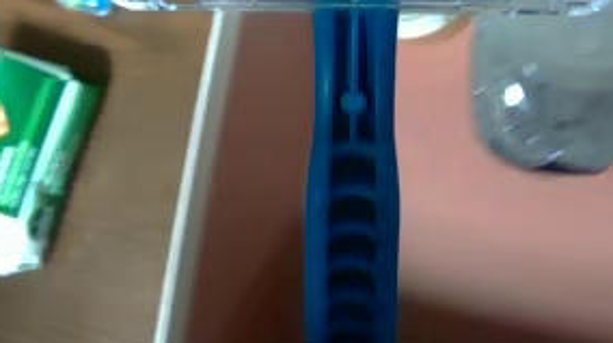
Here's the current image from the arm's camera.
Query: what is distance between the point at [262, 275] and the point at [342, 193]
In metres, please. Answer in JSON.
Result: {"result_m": 0.170}
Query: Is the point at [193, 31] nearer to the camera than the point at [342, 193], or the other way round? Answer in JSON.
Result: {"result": "point at [342, 193]"}
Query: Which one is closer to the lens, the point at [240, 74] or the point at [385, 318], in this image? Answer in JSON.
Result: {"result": "point at [385, 318]"}
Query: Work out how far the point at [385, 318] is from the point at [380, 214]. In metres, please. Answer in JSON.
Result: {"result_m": 0.012}
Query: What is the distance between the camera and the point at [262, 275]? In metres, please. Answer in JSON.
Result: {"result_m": 0.241}
